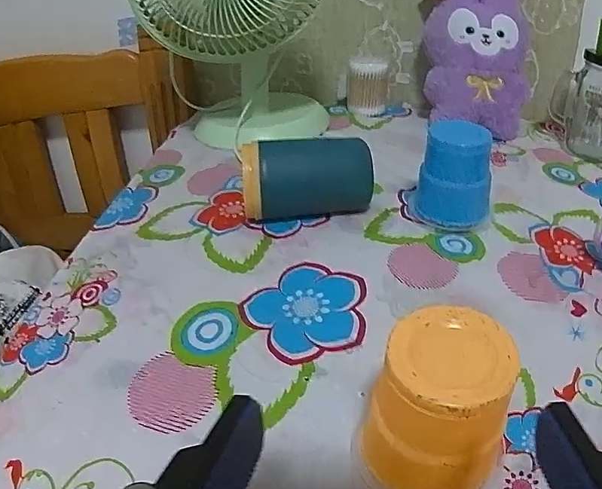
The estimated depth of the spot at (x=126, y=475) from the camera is 21.3cm.
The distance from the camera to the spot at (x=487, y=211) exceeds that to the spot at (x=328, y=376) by 11.4cm.
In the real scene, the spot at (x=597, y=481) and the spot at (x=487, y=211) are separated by 33.5cm, point to point.
